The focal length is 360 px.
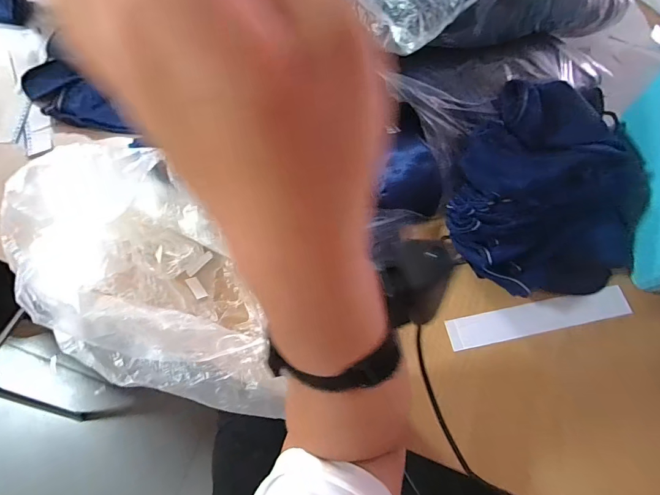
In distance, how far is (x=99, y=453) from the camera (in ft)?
3.521

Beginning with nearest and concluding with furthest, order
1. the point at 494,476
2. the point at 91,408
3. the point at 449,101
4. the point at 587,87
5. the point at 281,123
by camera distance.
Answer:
the point at 281,123
the point at 494,476
the point at 449,101
the point at 587,87
the point at 91,408

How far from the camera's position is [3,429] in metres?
1.003

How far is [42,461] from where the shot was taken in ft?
3.396

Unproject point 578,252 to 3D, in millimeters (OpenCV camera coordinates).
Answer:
(273, 5, 400)

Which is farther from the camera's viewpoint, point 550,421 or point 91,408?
point 91,408

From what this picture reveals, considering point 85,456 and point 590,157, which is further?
point 85,456

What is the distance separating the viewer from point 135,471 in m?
1.088

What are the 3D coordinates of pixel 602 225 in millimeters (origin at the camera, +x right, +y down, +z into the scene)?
(305, -24, 408)

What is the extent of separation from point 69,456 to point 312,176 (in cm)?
135.7

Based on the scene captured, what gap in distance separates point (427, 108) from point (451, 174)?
7.7 cm

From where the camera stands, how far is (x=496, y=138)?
39.7 cm

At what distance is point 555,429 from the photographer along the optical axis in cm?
38.5

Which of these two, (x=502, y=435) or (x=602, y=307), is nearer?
(x=502, y=435)

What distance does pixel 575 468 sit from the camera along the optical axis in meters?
0.368

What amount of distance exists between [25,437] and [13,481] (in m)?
0.107

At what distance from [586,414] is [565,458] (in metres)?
0.054

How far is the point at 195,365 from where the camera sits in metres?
0.373

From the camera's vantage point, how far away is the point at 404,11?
34.9cm

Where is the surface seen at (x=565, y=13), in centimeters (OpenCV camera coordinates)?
(27.4, -27.3, 42.4)

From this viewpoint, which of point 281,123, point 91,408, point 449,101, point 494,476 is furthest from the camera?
point 91,408

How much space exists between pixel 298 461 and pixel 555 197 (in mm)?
345

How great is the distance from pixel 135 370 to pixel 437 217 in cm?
37.6
